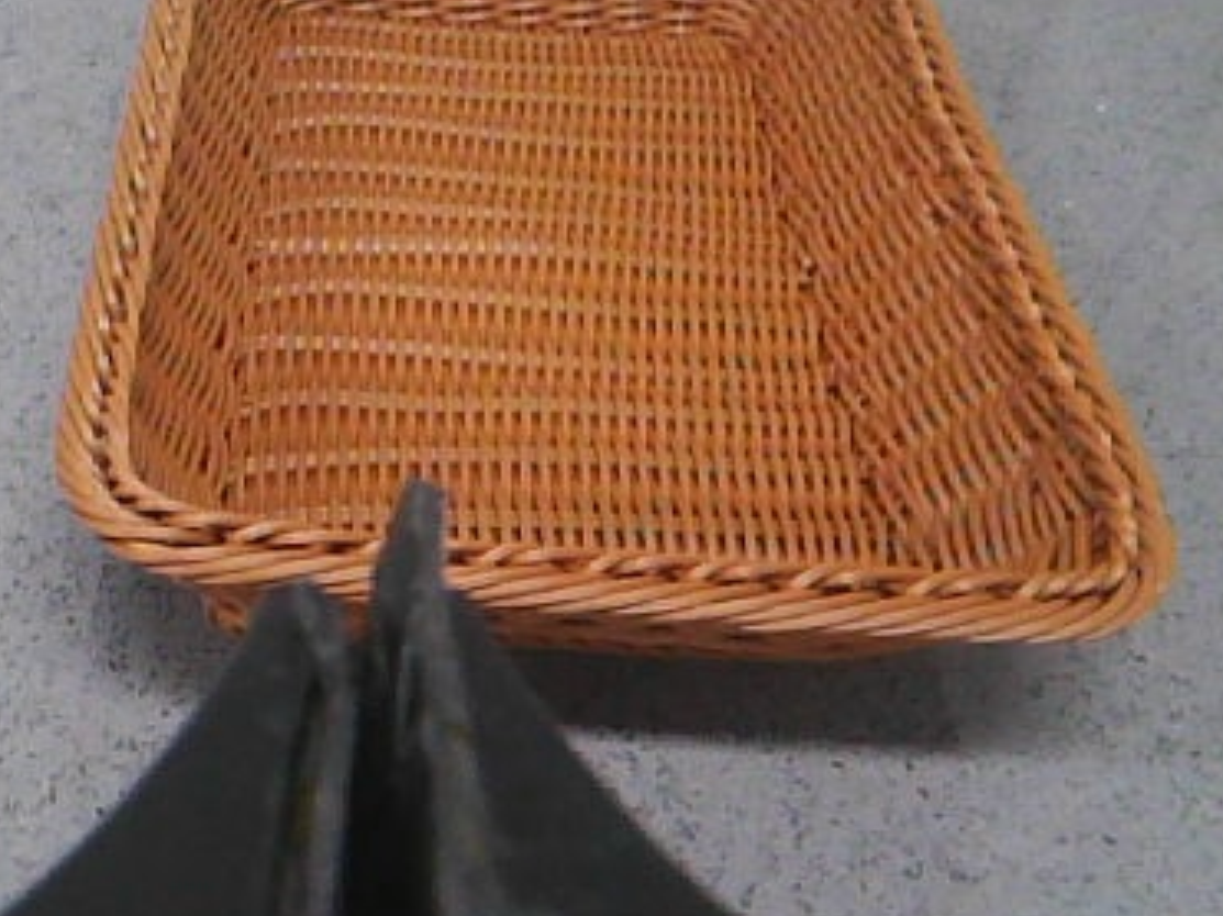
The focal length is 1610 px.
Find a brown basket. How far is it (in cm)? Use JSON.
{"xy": [565, 186], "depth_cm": 51.5}
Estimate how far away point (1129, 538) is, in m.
0.350
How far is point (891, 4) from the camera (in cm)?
51.4
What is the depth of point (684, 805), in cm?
36.6
